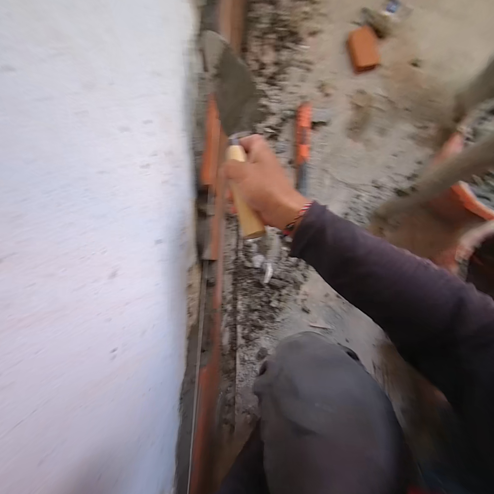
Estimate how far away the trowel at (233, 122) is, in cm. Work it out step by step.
Edges: (215, 32), (259, 236)
Physical span: about 30.6 cm
Apparent span = sqrt((259 - 215)^2 + (236 - 32)^2) = 209 px
Focal length: about 210 px
Depth = focal length * physical span / apparent span = 210 * 30.6 / 209 = 30.7 cm
